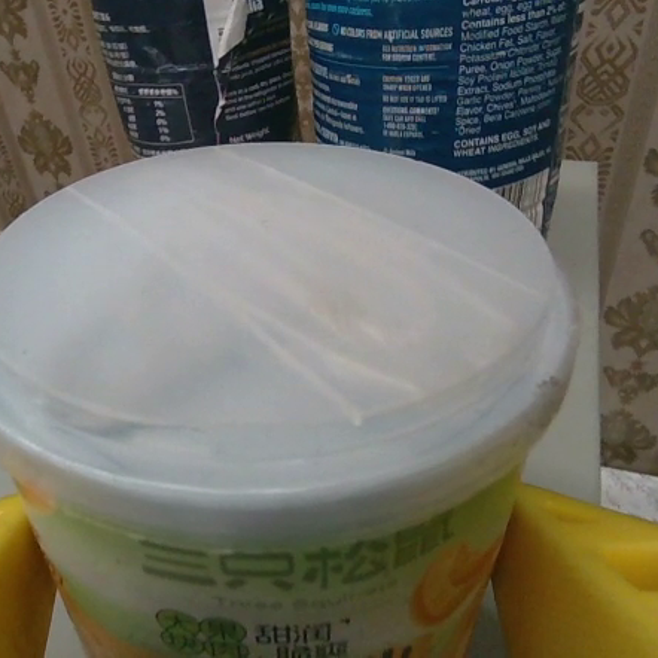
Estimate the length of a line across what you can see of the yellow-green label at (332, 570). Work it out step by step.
Actual size: about 5.1 cm
Edge pixels: (58, 578), (492, 566)
Size in pixels = sqrt((492 - 58)^2 + (578 - 566)^2) = 434 px
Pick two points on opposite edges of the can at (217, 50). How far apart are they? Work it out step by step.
Actual size: about 6.8 cm
Edge pixels: (106, 63), (289, 43)
Size in pixels = sqrt((289 - 106)^2 + (63 - 43)^2) = 184 px
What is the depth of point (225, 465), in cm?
4.9
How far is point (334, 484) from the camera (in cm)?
4.7
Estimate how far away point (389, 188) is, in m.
0.081
